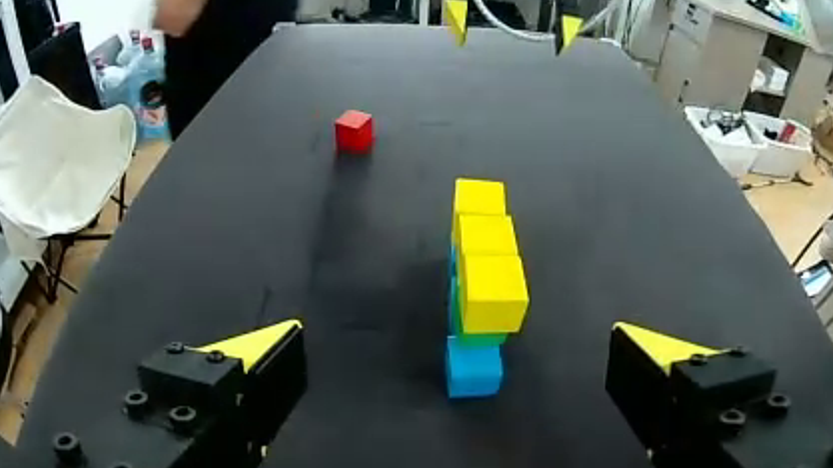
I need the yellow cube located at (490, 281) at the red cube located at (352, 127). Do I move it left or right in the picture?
Left

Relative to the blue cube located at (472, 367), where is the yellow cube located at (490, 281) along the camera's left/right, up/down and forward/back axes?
Right by 0.8 cm / up by 5.8 cm / back by 2.0 cm

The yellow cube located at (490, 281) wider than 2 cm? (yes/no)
Yes

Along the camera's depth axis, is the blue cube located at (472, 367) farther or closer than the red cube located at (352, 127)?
Closer

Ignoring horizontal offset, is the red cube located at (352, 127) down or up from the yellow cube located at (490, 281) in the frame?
Up

